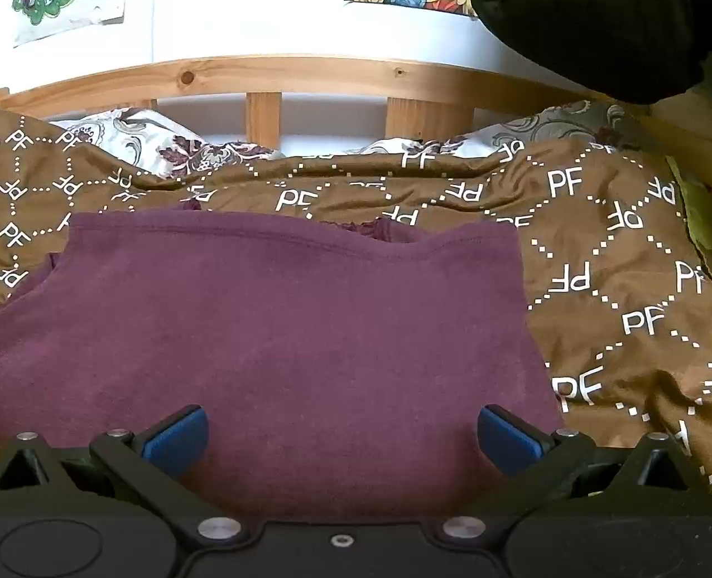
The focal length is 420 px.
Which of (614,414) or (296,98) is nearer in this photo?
(614,414)

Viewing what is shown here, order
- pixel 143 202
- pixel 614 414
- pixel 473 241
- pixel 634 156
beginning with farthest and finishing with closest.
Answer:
pixel 143 202 > pixel 634 156 > pixel 473 241 > pixel 614 414

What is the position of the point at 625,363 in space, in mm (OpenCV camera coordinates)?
(158, 42, 205)

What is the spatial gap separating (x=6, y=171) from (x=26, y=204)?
0.202 feet

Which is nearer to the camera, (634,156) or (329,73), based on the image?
(634,156)

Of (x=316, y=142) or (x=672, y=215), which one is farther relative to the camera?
(x=316, y=142)

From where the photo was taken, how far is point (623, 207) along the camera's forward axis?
290 millimetres

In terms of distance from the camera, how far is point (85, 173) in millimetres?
428

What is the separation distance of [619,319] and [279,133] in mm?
478

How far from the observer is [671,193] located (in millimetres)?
294

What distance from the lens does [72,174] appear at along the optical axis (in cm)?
41.7

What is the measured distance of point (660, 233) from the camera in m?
0.273

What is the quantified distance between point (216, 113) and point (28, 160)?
0.898 ft

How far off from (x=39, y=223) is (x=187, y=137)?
0.248 m

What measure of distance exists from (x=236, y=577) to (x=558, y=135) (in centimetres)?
49.0

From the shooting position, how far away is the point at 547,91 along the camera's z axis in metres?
0.507

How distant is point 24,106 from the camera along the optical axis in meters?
0.480

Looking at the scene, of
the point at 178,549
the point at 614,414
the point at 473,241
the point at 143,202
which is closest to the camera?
the point at 178,549

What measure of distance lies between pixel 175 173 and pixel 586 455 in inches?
21.08

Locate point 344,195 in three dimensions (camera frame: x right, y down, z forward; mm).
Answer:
(-10, -86, 377)

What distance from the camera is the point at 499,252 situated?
0.256 metres

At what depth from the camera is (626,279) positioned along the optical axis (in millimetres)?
261

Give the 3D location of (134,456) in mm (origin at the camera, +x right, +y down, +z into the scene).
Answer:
(-46, 35, 73)
